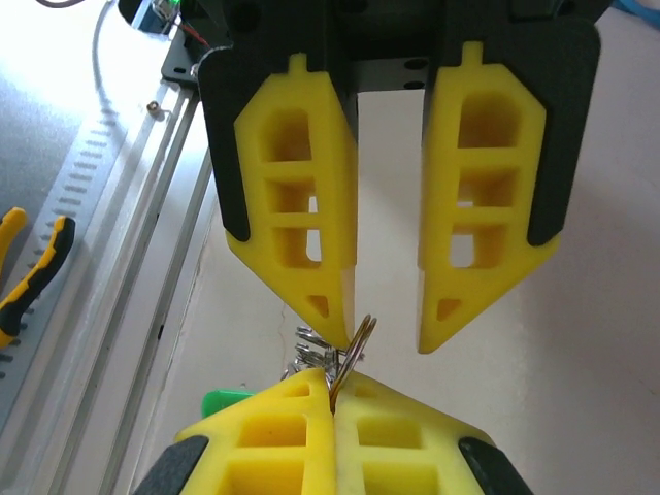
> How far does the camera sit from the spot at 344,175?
9.5 cm
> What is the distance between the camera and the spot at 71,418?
26.0 cm
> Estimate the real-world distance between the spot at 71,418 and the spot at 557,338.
34.5 cm
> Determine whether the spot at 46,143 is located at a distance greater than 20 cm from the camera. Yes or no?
yes
